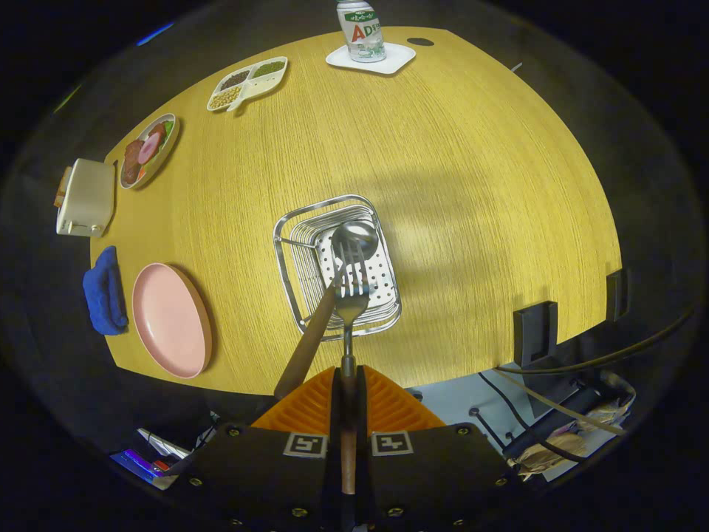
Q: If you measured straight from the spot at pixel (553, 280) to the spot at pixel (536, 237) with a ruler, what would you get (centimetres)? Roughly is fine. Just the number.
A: 6
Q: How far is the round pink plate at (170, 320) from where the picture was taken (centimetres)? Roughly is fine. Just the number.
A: 30
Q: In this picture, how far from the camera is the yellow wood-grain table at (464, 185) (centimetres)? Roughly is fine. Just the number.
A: 23
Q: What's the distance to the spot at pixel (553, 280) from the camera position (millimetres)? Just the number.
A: 208
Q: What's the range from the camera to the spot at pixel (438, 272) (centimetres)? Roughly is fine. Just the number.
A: 24
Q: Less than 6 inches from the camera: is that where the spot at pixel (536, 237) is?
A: No
